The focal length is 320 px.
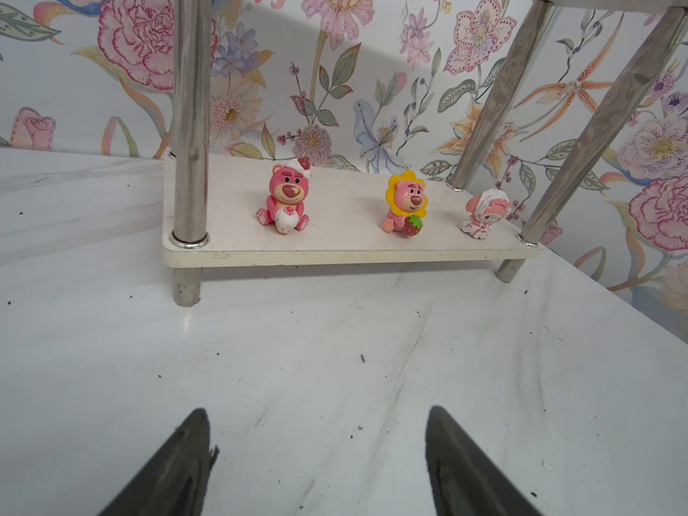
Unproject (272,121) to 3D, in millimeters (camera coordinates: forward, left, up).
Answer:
(585, 138, 244)

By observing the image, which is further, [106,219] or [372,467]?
[106,219]

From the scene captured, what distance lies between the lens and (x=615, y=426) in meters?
0.347

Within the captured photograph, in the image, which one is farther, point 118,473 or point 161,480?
point 118,473

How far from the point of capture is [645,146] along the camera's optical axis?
621 millimetres

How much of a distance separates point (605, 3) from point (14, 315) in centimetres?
65.5

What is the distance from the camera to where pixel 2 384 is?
18.9 cm

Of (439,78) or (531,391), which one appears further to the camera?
(439,78)

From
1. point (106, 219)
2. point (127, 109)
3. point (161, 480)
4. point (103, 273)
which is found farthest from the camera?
point (127, 109)

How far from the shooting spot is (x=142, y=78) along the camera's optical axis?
44.7 cm

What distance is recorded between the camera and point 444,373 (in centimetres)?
32.4

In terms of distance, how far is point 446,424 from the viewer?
0.087 m

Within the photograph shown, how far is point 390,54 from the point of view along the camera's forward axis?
63.1 cm

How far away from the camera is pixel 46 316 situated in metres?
0.231

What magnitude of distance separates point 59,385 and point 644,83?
0.606m

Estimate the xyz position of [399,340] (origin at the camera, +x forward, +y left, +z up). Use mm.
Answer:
(339, -56, -80)

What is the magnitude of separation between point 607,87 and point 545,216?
0.414m

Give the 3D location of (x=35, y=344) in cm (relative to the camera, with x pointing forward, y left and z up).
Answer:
(21.3, 22.3, -5.8)

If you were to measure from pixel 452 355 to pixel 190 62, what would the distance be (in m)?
0.337

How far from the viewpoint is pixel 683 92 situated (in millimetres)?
578

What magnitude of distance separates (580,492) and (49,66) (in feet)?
2.387

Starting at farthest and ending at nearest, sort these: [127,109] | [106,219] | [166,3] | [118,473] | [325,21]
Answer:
1. [325,21]
2. [127,109]
3. [166,3]
4. [106,219]
5. [118,473]

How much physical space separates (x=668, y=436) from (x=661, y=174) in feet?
1.511
